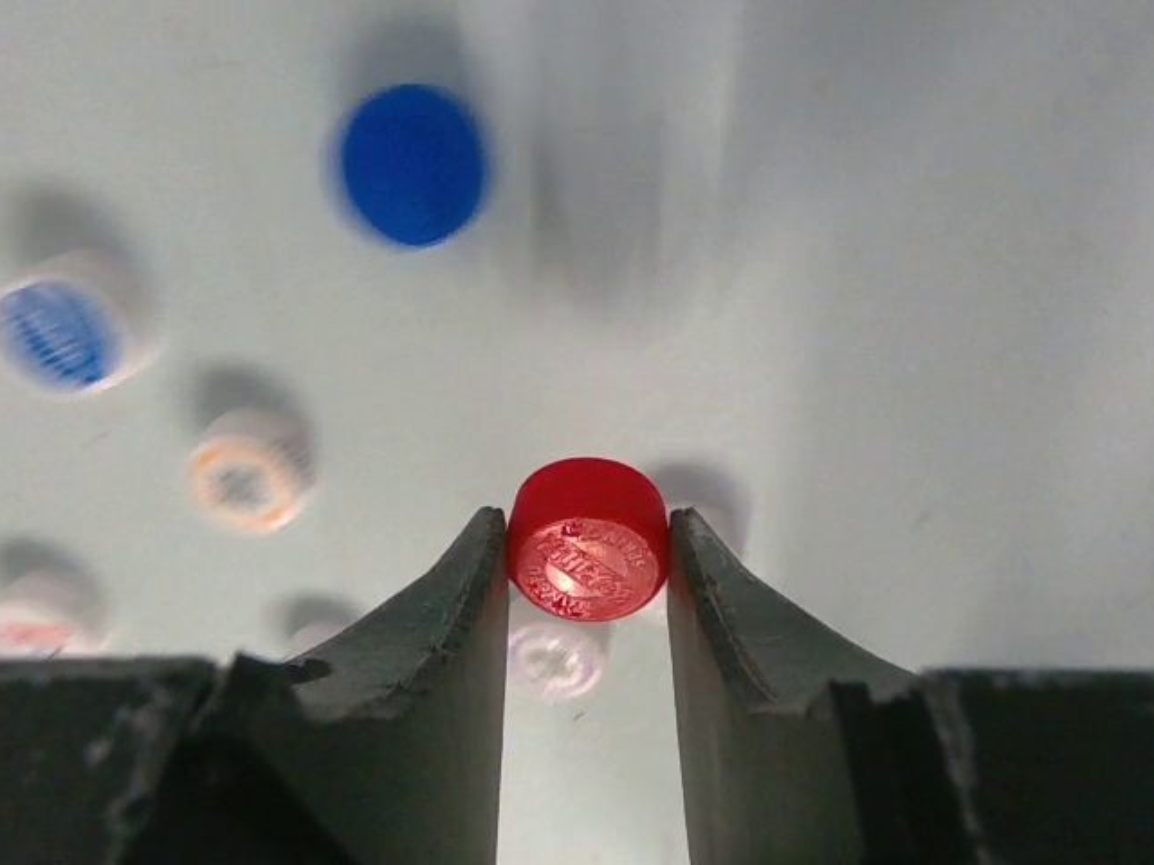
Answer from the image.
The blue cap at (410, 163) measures 29 mm across.
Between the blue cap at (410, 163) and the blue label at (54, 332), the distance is 90 mm.
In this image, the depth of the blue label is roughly 170 mm.
